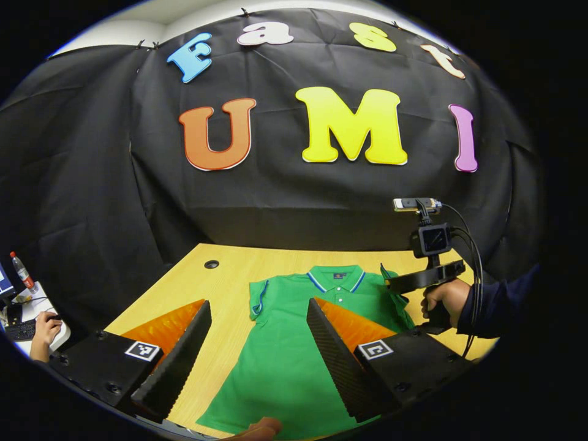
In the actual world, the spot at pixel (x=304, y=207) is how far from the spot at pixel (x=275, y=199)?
95 millimeters
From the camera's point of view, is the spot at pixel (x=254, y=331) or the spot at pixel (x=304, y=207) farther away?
the spot at pixel (x=304, y=207)
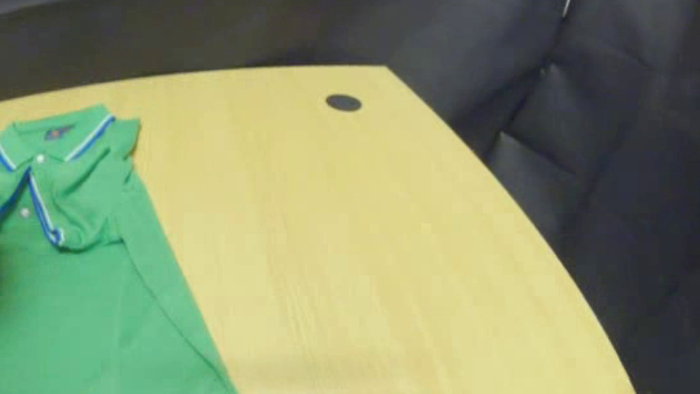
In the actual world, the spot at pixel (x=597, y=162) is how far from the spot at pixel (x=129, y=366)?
862 millimeters
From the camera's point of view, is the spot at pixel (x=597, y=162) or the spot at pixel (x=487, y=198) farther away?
the spot at pixel (x=597, y=162)
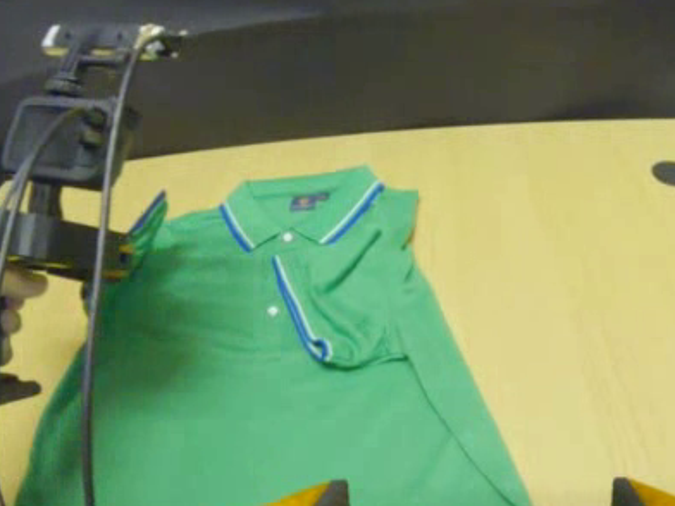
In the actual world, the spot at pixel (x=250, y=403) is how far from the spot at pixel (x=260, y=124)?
460 millimeters
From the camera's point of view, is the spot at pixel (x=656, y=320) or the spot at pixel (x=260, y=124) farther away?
the spot at pixel (x=260, y=124)
